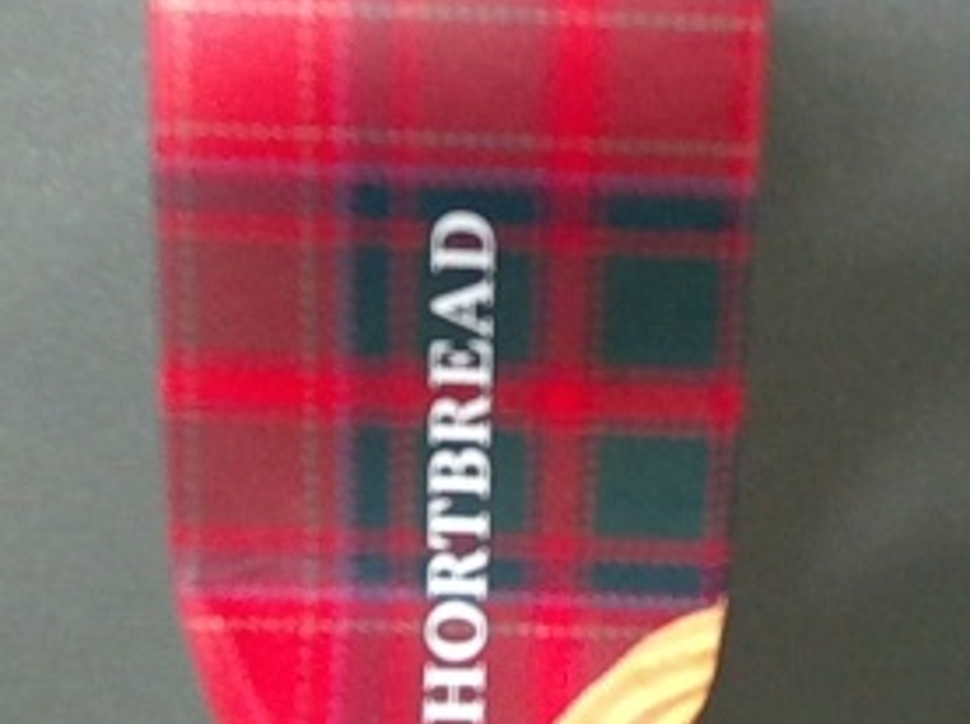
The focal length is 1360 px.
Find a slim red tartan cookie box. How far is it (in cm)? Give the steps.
Pixel: (460, 75)
Edges: (173, 508), (726, 508)
Size in pixels = 726 - 173 = 553 px
Real size ≈ 3.7 cm
Distance from the camera = focal length × real size / size in pixels = 1360 × 3.7 / 553 = 9.1 cm
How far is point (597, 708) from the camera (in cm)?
9.5
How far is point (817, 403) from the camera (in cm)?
20.0
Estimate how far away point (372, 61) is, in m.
0.085
